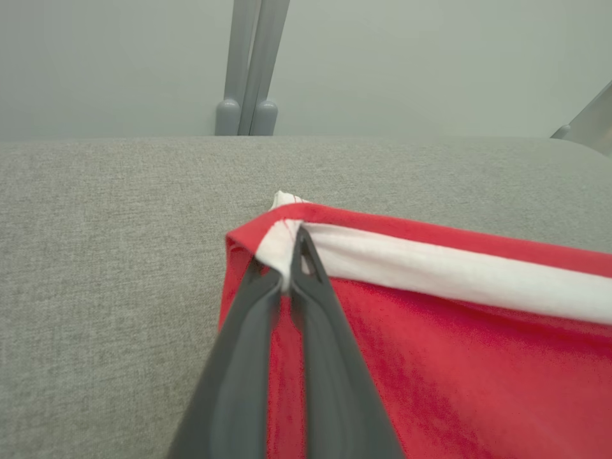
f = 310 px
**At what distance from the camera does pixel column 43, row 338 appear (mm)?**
108 mm

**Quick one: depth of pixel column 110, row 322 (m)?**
0.120 m

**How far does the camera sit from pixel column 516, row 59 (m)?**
0.662 m

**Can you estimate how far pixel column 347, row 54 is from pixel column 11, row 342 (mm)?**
557 mm

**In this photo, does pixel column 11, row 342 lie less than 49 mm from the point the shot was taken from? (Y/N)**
N

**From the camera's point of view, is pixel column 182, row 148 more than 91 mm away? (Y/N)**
Y

